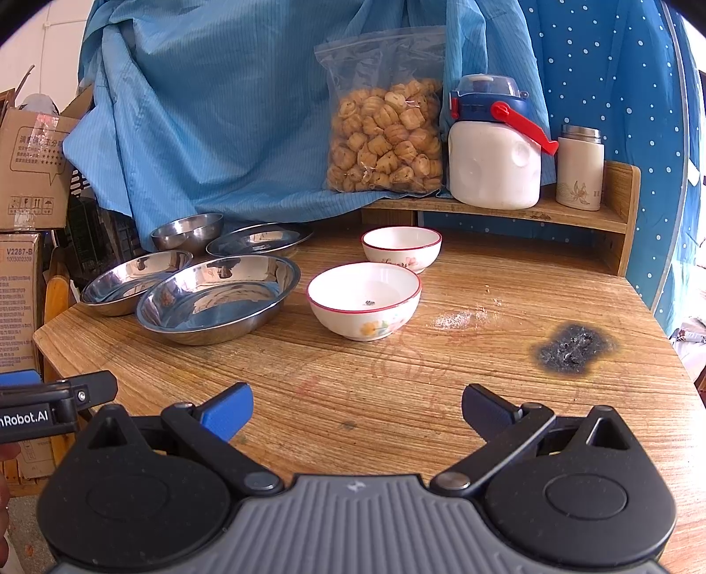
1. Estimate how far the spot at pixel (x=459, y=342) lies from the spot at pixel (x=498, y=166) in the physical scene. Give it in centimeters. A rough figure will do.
roughly 20 cm
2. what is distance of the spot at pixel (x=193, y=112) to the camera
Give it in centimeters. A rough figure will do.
roughly 45 cm
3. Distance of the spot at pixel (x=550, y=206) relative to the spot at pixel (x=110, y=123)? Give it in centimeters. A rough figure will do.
roughly 67 cm
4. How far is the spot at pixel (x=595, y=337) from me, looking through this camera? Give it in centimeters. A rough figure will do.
roughly 22 cm
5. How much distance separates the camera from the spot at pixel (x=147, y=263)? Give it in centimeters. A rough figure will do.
roughly 39 cm
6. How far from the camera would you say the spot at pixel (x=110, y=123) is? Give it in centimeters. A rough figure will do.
roughly 35 cm
